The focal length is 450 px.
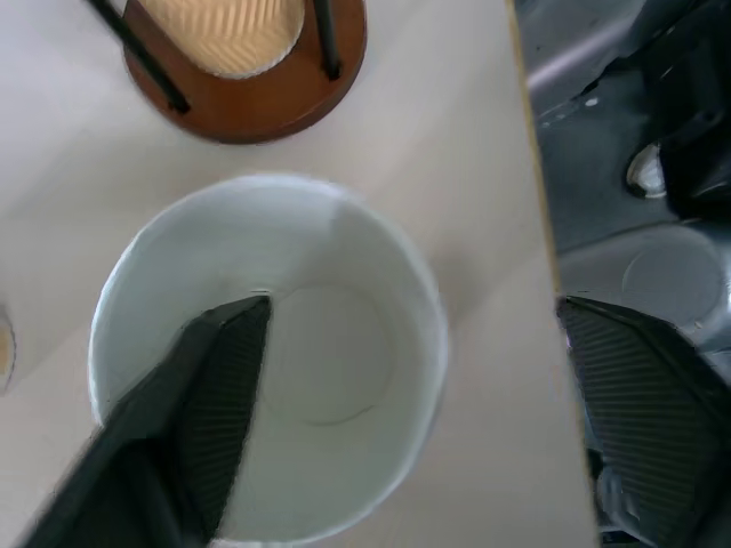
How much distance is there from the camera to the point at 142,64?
158 mm

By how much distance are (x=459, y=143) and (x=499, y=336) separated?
0.082 m

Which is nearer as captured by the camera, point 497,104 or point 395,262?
point 395,262

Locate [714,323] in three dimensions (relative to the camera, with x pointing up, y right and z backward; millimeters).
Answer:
(-30, 222, -284)

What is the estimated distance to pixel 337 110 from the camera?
0.639 ft

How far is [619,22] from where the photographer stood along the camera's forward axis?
0.309 m

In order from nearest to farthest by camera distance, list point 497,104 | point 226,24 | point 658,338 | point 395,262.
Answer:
point 658,338
point 395,262
point 226,24
point 497,104

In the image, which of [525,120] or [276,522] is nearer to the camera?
[276,522]

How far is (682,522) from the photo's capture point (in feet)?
0.217

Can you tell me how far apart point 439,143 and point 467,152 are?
13 millimetres

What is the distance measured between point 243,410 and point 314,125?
141mm

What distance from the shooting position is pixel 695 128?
28.7 cm

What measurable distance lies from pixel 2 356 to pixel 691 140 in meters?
0.398

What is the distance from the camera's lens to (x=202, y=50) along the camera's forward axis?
0.173 metres

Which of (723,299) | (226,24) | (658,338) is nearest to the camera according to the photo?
(658,338)

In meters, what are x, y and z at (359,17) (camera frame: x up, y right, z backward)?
(0.113, -0.003, -0.194)

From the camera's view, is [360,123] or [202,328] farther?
[360,123]

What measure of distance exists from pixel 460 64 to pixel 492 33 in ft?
0.068

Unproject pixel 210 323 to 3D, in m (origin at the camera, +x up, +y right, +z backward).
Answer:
(-0.008, -0.027, -0.078)

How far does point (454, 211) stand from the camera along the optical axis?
18.6 cm

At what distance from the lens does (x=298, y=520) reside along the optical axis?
0.303 feet

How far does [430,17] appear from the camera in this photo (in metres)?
0.199

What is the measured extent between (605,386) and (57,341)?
7.95 inches
